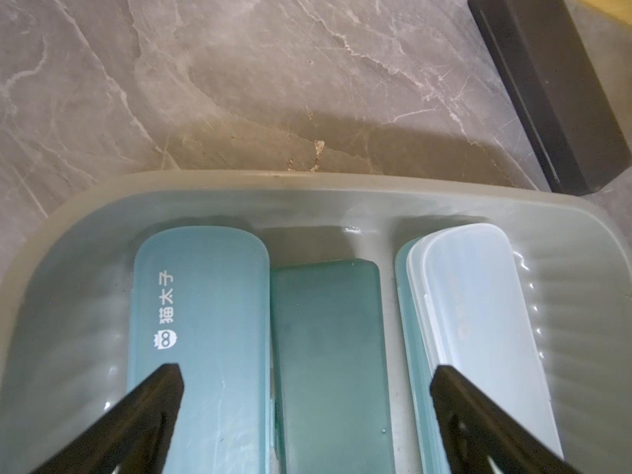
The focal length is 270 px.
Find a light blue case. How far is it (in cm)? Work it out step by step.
Location: (198, 323)
Edge pixels: (129, 350), (269, 349)
Size in the image = √((269 − 129)² + (350 − 349)²) = 140 px
True size ≈ 7.4 cm
Depth = focal length × true size ÷ size in the image = 270 × 7.4 ÷ 140 = 14.3 cm
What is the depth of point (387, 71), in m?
0.219
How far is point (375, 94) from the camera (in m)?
0.214
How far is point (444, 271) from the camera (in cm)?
17.4
